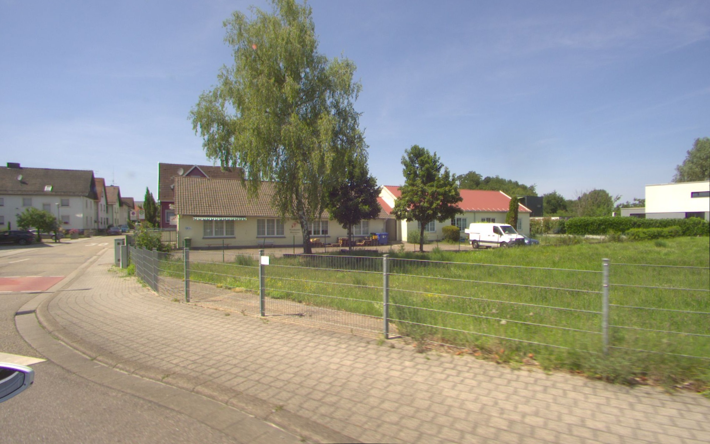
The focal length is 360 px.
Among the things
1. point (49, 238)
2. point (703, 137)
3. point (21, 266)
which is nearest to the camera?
point (21, 266)

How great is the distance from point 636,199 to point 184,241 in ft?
289

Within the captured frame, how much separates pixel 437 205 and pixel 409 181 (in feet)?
9.92

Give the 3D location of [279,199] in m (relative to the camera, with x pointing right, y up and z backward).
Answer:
(-4.14, 1.51, -19.82)

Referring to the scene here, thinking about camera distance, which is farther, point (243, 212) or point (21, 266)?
point (243, 212)

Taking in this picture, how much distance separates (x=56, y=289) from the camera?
1087 centimetres

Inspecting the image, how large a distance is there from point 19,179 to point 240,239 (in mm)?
52783

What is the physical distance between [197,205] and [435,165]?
20751mm

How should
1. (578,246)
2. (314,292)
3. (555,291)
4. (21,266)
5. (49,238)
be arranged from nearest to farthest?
(314,292) → (555,291) → (21,266) → (578,246) → (49,238)

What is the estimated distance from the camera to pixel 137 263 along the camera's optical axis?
13.7 m

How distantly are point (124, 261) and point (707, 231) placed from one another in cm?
5929

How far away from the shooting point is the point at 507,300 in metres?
10.1

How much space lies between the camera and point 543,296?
10532 mm

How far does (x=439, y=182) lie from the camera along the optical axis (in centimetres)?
2692

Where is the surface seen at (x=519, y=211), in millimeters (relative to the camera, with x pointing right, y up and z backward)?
(22346, 2251, -49536)

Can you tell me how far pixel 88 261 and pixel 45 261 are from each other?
214 centimetres

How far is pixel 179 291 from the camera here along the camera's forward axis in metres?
8.74

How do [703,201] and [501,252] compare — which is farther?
[703,201]

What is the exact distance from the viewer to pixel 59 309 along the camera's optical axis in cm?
736

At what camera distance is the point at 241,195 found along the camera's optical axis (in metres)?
35.3

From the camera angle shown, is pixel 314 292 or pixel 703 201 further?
pixel 703 201

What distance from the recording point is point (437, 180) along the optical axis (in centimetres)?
2683

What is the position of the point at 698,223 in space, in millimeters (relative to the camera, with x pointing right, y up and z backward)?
(41526, 593, -43973)
